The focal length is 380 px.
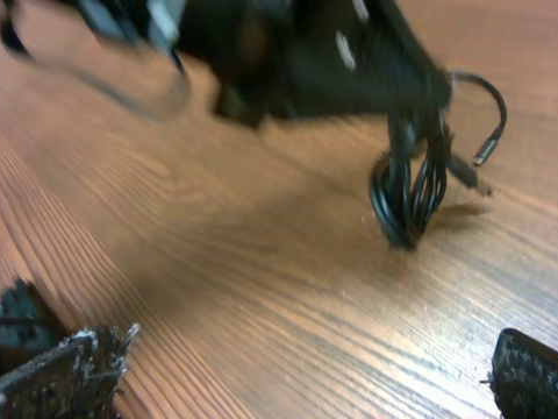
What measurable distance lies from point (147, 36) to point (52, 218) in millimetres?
471

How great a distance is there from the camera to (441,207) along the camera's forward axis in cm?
32.8

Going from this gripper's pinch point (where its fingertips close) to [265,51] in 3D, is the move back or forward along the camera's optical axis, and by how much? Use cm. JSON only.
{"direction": "forward", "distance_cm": 4.3}

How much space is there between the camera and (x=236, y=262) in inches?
15.11

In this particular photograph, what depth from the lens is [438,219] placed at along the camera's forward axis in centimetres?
32.4

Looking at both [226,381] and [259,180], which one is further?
[259,180]

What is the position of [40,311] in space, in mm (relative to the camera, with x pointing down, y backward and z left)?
(109, -427, 255)

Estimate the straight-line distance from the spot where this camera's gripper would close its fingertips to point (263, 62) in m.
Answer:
0.100

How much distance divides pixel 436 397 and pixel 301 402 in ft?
0.339

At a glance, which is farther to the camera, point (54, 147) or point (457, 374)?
point (54, 147)

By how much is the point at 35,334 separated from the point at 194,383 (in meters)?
0.179

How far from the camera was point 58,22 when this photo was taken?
0.737 m

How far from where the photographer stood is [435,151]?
0.777 ft

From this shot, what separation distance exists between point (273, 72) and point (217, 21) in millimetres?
25

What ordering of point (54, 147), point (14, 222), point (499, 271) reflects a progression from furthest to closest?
1. point (54, 147)
2. point (14, 222)
3. point (499, 271)

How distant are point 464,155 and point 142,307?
0.356m

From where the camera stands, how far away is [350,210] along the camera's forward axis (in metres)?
0.363

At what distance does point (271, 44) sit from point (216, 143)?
349 mm

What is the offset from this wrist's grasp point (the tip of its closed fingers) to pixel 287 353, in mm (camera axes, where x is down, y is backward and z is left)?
(88, -227, 0)

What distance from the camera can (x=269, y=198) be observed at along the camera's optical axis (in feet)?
1.331

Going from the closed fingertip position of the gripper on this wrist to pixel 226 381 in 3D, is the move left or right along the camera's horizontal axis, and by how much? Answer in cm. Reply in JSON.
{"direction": "left", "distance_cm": 5.3}

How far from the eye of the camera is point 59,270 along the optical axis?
1.559 ft

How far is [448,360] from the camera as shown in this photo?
0.272 meters

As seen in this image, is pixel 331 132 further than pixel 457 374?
Yes

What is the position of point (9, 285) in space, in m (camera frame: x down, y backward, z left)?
(0.094, -0.495, 0.332)

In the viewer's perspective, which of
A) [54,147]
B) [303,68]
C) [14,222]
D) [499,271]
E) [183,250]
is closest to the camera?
[303,68]

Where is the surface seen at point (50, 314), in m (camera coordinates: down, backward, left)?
(0.115, -0.435, 0.249)
